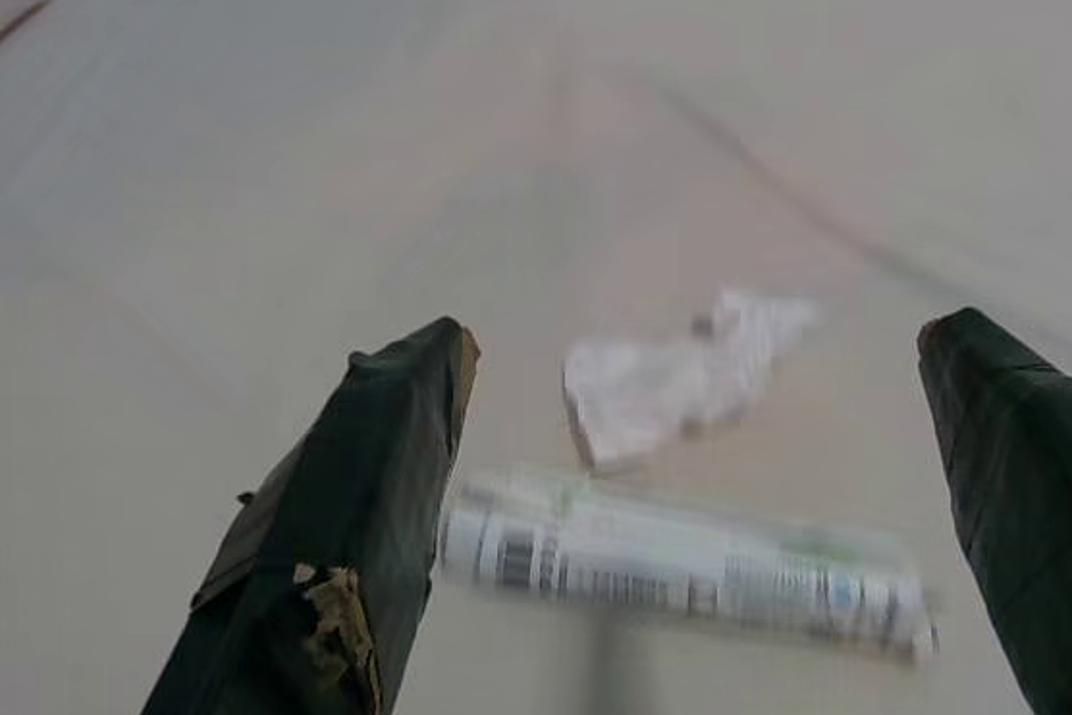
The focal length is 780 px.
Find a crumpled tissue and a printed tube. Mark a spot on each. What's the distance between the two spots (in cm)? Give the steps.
Crumpled tissue: pixel (681, 382), depth ≈ 27.9 cm
Printed tube: pixel (675, 563), depth ≈ 22.5 cm
Difference across the image ≈ 4.4 cm
Depth difference = 27.9 − 22.5 = 5.4 cm
Total distance = √(difference across the image² + depth difference²) = √(4.4² + 5.4²) = 7.0 cm
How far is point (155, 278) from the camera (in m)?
0.317
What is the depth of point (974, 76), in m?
0.466
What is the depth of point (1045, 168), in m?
0.398
